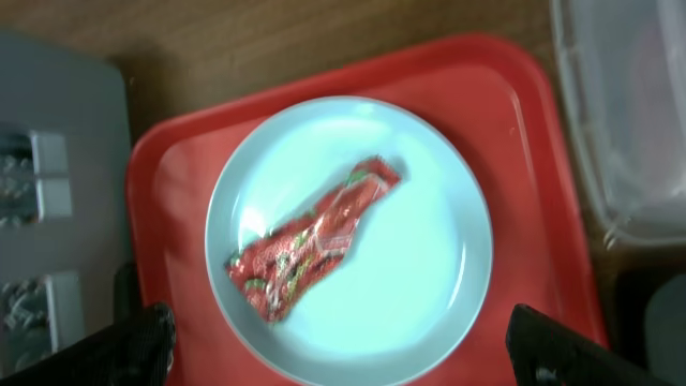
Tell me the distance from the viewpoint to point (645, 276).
19.4 centimetres
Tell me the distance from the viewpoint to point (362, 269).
23.0 centimetres
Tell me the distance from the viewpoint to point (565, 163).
19.5 centimetres
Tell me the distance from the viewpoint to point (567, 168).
19.5 centimetres
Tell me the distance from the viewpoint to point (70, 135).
23.6 centimetres
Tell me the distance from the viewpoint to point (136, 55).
28.7 centimetres
